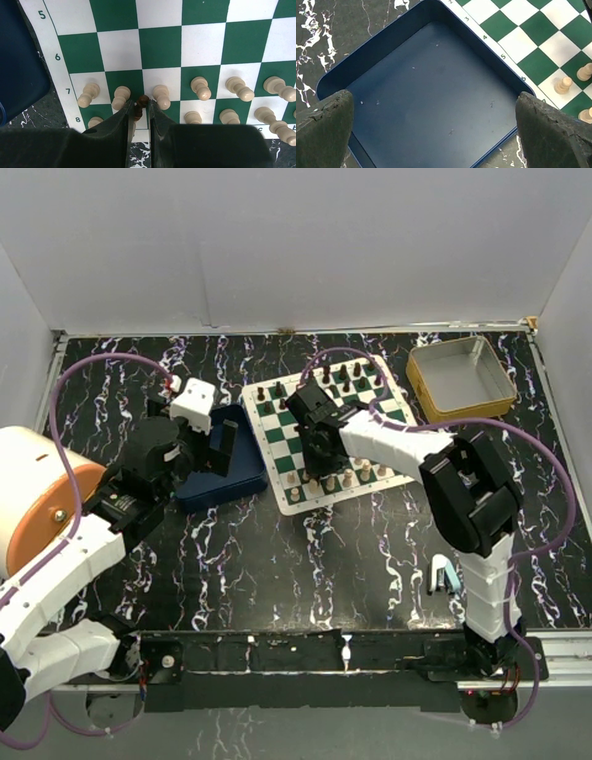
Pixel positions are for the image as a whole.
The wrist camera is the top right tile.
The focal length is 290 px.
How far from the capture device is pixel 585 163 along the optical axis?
0.082m

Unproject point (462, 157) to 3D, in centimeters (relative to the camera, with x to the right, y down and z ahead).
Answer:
(2.1, 8.3, 33.3)

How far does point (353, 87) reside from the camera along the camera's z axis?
0.374m

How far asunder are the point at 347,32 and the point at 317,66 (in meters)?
0.062

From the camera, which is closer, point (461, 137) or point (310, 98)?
point (461, 137)

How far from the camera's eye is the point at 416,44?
38.3 centimetres

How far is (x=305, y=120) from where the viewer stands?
0.329 ft

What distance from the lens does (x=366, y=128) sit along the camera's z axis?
35.5 cm

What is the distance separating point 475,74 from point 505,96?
0.046m

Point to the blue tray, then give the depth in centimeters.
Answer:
(381, 45), 35.6 centimeters

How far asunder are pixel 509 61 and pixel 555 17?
0.291 feet

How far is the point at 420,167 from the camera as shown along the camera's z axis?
33.5cm

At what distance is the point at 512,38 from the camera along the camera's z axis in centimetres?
37.0

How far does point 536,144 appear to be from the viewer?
0.393 ft

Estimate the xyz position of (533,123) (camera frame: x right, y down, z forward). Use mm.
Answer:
(38, 16, 123)

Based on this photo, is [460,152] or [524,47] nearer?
[460,152]

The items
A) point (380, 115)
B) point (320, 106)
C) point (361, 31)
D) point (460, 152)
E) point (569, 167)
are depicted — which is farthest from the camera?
point (361, 31)

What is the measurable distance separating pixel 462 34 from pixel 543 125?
0.262 m
